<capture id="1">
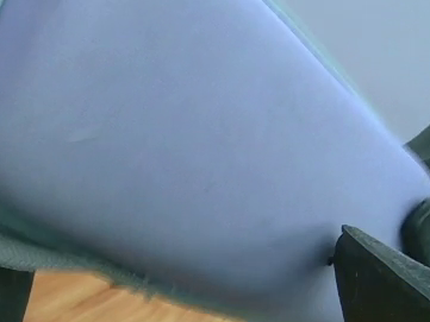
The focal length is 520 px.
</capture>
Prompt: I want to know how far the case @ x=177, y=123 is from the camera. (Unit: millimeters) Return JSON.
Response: {"answer_mm": 110}

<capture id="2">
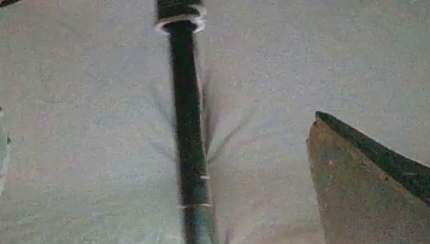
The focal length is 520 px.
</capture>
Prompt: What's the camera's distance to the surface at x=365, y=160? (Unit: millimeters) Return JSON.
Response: {"answer_mm": 117}

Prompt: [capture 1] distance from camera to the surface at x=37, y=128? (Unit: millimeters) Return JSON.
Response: {"answer_mm": 93}

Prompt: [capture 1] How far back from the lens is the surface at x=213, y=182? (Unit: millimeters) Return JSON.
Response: {"answer_mm": 120}

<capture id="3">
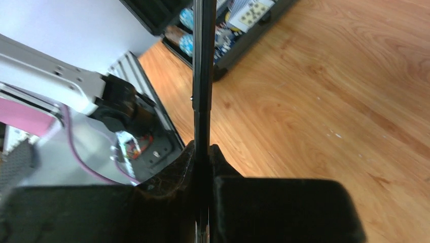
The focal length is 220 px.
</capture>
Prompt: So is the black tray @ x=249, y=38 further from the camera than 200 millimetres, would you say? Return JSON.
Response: {"answer": true}

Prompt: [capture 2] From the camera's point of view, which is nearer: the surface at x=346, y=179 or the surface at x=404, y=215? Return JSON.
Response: {"answer": "surface at x=404, y=215"}

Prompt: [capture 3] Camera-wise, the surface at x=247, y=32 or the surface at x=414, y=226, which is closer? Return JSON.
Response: {"answer": "surface at x=414, y=226"}

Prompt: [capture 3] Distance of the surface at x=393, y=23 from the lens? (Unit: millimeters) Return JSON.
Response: {"answer_mm": 350}

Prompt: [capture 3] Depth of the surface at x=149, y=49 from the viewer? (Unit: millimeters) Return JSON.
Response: {"answer_mm": 638}

